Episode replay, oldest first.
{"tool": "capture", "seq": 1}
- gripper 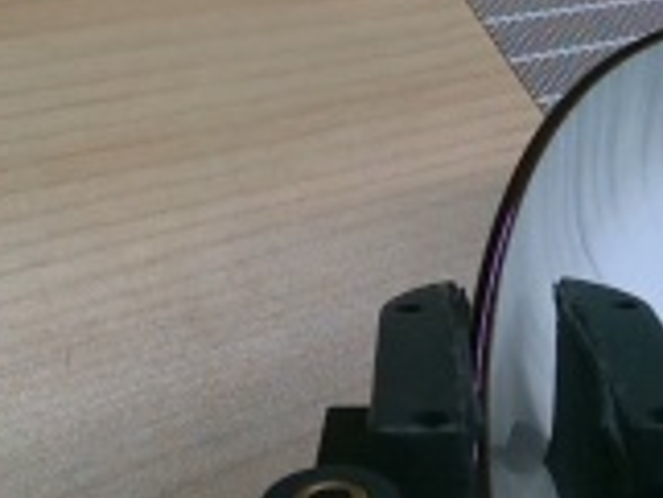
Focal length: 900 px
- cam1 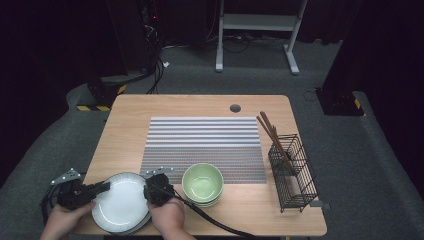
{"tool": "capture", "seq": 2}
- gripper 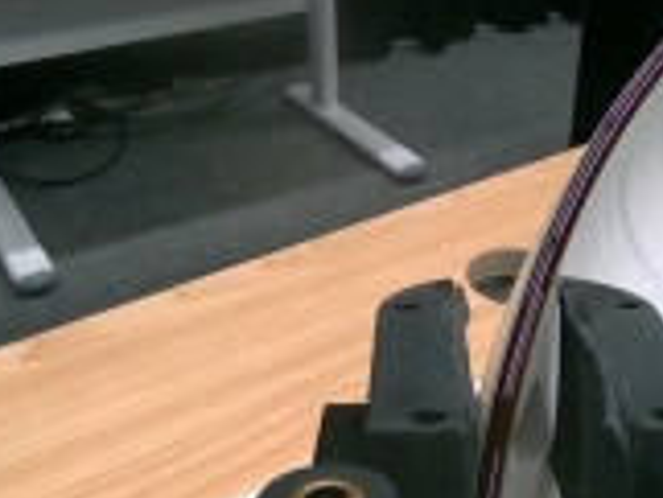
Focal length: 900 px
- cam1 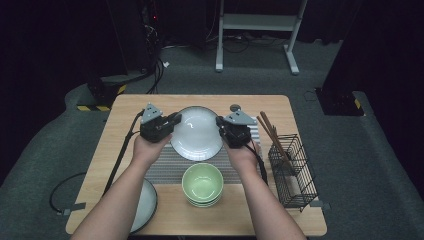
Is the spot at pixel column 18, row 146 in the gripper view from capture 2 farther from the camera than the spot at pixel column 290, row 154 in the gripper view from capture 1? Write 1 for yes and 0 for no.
1

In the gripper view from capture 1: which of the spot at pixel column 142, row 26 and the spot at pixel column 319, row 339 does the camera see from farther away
The spot at pixel column 142, row 26.

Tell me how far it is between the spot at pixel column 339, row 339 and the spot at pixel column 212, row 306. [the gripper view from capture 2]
6.6 centimeters.

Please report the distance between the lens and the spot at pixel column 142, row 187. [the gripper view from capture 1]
16.9 centimeters.

